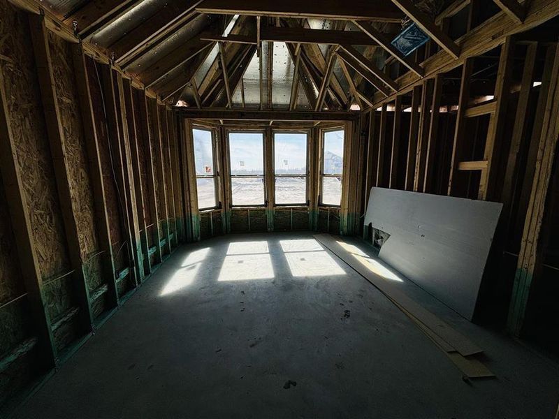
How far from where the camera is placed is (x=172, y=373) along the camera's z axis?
2.04m

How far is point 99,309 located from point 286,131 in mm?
5545

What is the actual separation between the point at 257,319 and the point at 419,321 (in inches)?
75.5

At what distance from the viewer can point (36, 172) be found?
6.86ft

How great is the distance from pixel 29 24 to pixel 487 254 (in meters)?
5.07

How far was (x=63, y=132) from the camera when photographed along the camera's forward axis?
2391 mm

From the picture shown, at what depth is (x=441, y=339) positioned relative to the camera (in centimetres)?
238

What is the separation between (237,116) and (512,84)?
5.20 metres

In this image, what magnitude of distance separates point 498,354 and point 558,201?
292 centimetres

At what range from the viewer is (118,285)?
326 cm

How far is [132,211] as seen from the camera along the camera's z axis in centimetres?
346

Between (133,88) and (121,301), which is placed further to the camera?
(133,88)

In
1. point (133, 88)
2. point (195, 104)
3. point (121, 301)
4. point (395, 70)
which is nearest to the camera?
point (121, 301)

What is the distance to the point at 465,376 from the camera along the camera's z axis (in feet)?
6.47

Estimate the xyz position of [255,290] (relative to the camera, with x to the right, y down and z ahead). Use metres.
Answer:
(-0.37, 1.24, 3.47)

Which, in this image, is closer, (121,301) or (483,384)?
(483,384)

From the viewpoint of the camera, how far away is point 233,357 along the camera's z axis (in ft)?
7.29

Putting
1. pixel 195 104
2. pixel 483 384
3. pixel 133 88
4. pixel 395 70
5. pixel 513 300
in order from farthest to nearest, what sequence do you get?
1. pixel 195 104
2. pixel 395 70
3. pixel 133 88
4. pixel 513 300
5. pixel 483 384

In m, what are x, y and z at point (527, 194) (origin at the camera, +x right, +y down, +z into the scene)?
(2.92, -0.18, 2.69)

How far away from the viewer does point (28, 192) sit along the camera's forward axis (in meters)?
2.01

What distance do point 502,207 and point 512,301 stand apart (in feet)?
3.39

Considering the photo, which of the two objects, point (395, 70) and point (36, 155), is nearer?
point (36, 155)

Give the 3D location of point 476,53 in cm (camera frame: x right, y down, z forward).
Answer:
(247, -196, 286)
